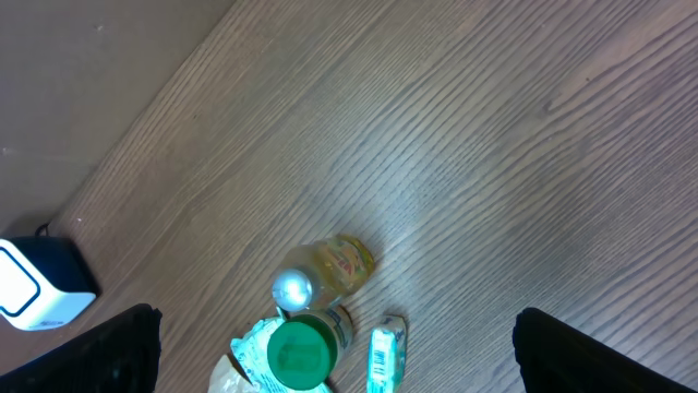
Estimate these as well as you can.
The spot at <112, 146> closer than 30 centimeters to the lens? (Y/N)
N
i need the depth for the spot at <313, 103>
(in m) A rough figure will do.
Approx. 0.43 meters
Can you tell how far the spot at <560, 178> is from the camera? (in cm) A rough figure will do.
Approx. 35 centimeters
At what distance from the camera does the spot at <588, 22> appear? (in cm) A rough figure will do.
Approx. 35 centimeters
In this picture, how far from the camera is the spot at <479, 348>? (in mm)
Approx. 369 millimeters
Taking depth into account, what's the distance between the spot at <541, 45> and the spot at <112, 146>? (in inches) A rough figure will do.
Approx. 22 inches
